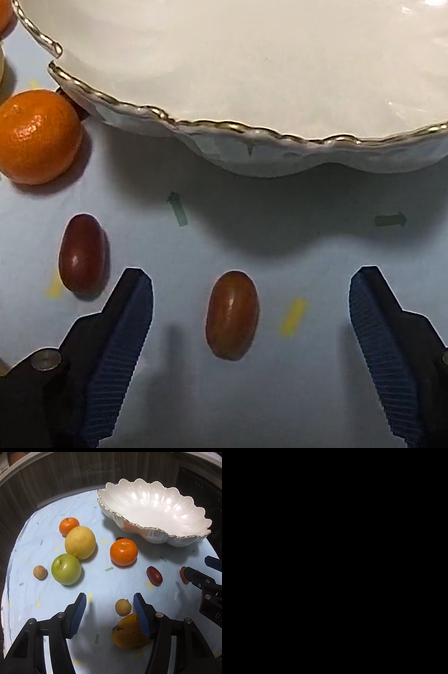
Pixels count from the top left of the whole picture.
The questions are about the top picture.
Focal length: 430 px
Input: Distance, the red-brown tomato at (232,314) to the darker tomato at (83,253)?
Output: 6.2 cm.
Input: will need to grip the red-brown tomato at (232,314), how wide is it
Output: 1.9 cm.
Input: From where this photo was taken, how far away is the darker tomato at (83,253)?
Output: 15.5 cm.
